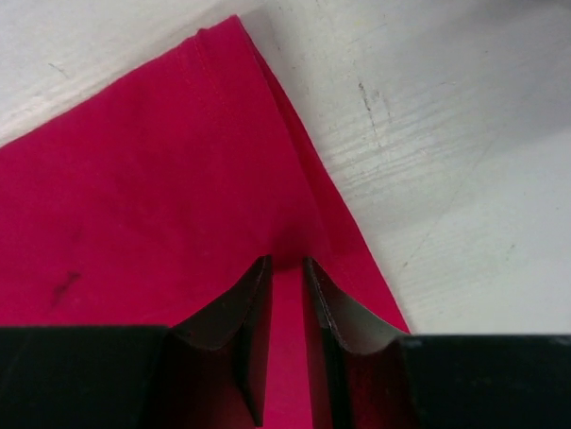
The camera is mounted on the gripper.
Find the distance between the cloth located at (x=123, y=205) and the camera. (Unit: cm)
Looking through the camera, the cloth located at (x=123, y=205) is about 14.8cm away.
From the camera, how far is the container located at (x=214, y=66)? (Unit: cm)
No container in view, so I can't say.
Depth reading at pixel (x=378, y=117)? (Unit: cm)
Pixel (x=378, y=117) appears at a camera distance of 13.9cm.
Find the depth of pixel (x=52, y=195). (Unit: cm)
The range from the camera to pixel (x=52, y=195) is 14.6cm.
